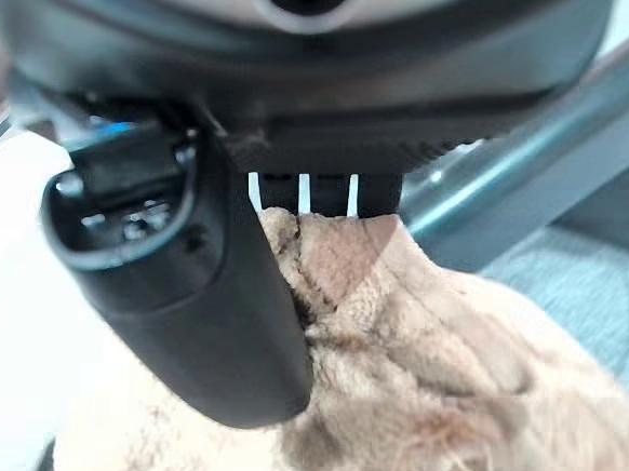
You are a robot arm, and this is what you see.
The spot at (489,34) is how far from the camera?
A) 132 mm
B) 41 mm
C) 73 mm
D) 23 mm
B
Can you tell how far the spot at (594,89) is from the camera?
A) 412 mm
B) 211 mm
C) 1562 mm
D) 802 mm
B
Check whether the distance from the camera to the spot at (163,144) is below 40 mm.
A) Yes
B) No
B
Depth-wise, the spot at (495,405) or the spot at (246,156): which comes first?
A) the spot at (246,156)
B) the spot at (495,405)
A
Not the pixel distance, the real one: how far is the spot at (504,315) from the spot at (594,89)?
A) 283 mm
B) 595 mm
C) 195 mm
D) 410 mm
C
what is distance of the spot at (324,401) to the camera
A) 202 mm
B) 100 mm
B
